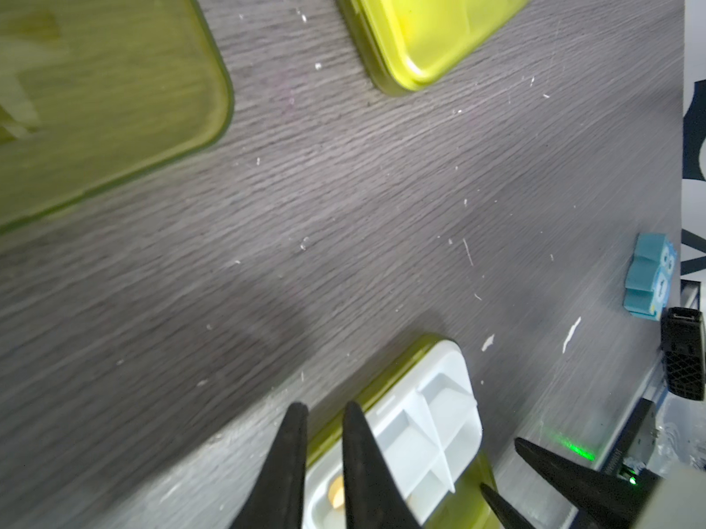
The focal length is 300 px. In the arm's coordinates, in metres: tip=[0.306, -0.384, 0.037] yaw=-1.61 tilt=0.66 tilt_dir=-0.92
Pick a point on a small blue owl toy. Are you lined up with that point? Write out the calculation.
Small blue owl toy: pixel (648, 279)
Spot straight below the gripper: (292, 395)
Error right in the picture: about 0.348 m
Error up in the picture: about 0.016 m
Picture right, in the arm's axes = (cos(yaw), sin(yaw)) = (cos(-1.61), sin(-1.61)) = (-0.039, -0.999)
Picture up, in the arm's axes = (-sin(yaw), cos(yaw)) = (0.999, -0.039)
Move = error right * picture right + error up * picture up = 0.348 * (-0.039, -0.999) + 0.016 * (0.999, -0.039) = (0.002, -0.348) m
Goal = tip + move = (0.306, -0.384) + (0.002, -0.348) = (0.308, -0.732) m
Length of the move = sqrt(0.002^2 + (-0.348)^2) = 0.348 m
Lined up (within 0.02 m)? 0.348 >= 0.02, so no
